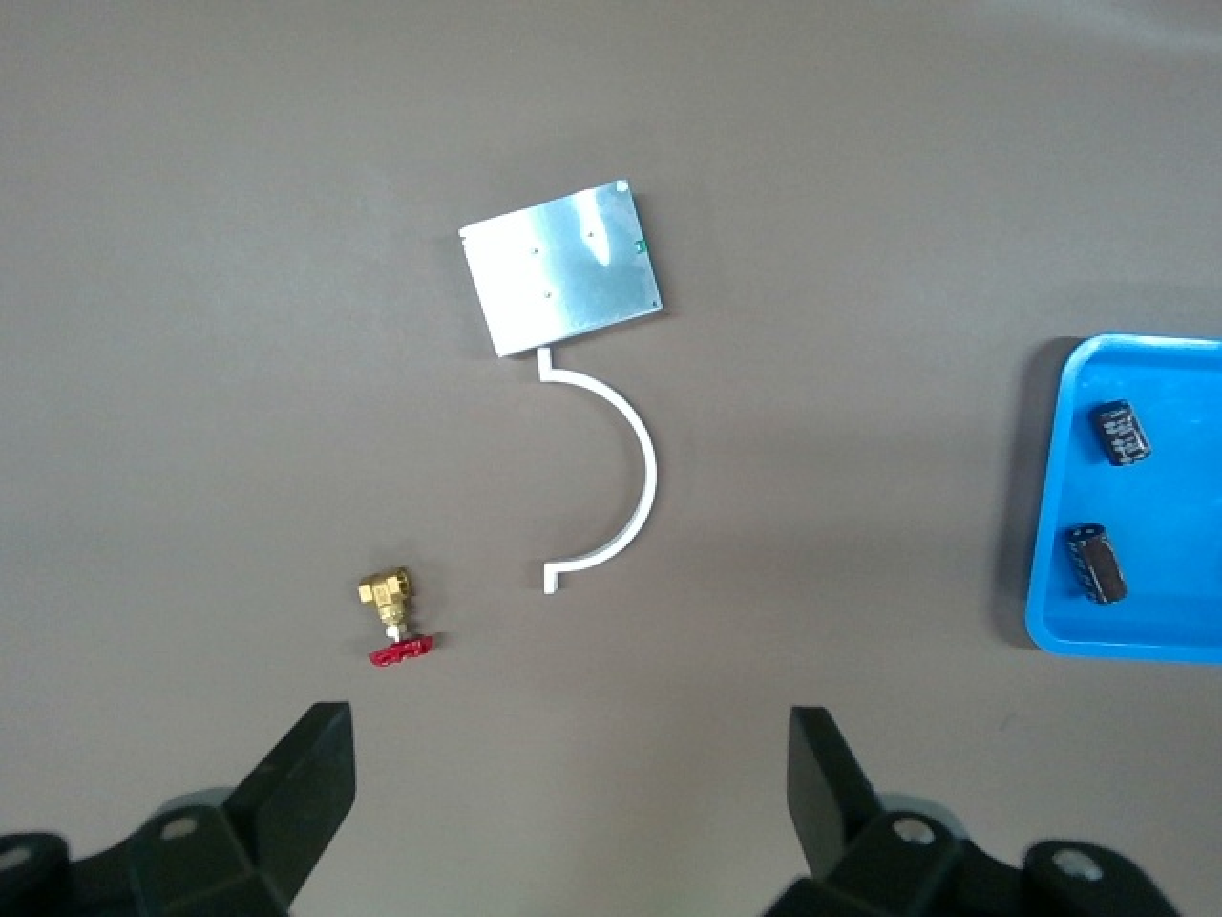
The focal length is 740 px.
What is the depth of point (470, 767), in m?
0.650
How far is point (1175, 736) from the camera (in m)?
0.650
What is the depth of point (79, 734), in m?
0.641
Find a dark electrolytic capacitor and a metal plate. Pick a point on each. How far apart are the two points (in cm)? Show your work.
Dark electrolytic capacitor: at (1096, 564), depth ≈ 59.4 cm
Metal plate: at (562, 268), depth ≈ 55.1 cm
Gap across the image ≈ 48.5 cm
Depth gap = 59.4 - 55.1 = 4.3 cm
Total distance = √(gap across the image² + depth gap²) = √(48.5² + 4.3²) = 48.7 cm
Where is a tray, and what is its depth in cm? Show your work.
Location: (1156, 505)
Opposite edges: (1123, 335), (1123, 656)
Size in the image = 656 - 335 = 321 px
Real size ≈ 26.2 cm
Depth = focal length · real size / size in the image = 740 · 26.2 / 321 = 60.4 cm
